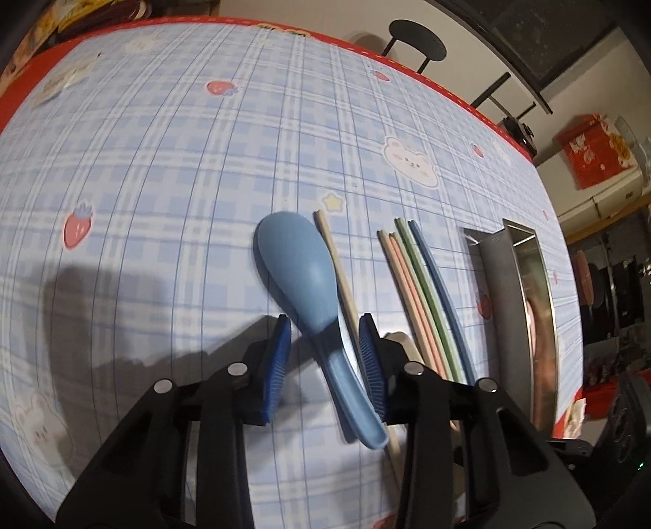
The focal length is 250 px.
The actual distance between the surface at (434, 149) and the surface at (448, 368) is close to 229 mm.
From the viewpoint of this photo, the surface at (509, 364) is 173 mm away.
From the viewpoint of this photo, the surface at (434, 149) is 248 mm away.
The estimated distance from the surface at (509, 364) to the surface at (300, 323) is 200 mm.
The distance from the camera to the surface at (398, 69) is 313 mm.
In terms of distance to the camera, between the surface at (448, 368) and the surface at (494, 261) the larger belongs to the surface at (494, 261).
Measured from the camera, the surface at (376, 95) is 245 mm away.
The straight-line distance between the surface at (494, 261) and the surface at (398, 69) is 340 mm.
